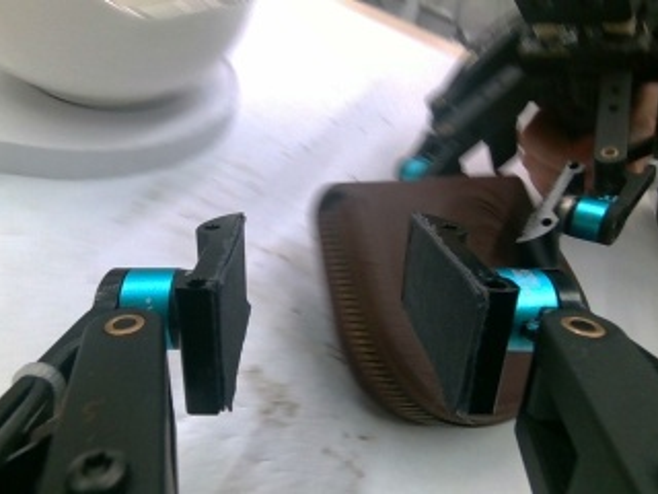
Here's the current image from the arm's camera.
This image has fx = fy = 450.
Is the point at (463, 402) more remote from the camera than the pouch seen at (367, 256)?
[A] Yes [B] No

B

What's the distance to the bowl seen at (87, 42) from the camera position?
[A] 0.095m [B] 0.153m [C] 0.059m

B

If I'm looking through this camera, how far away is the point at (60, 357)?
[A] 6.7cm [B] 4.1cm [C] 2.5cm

A

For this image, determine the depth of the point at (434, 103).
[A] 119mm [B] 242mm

B

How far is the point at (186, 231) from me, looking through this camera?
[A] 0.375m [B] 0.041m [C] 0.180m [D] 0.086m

C

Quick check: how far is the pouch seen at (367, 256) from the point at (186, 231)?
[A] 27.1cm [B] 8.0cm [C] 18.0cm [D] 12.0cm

B

